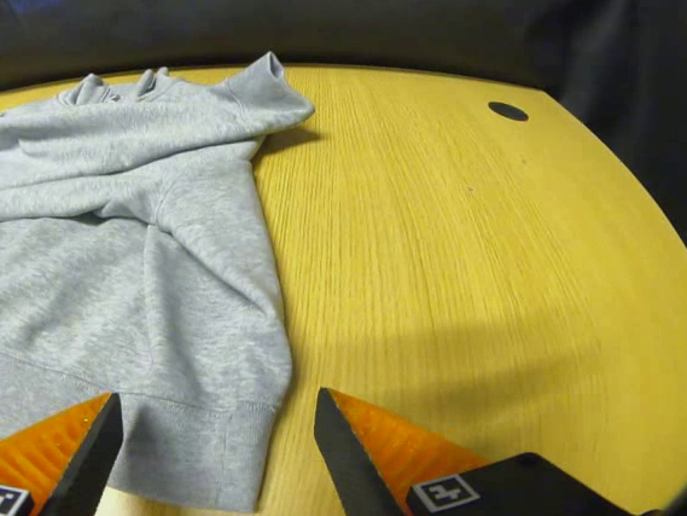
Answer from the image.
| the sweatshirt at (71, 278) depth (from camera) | 19.4 cm |
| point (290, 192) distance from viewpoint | 28.2 cm |
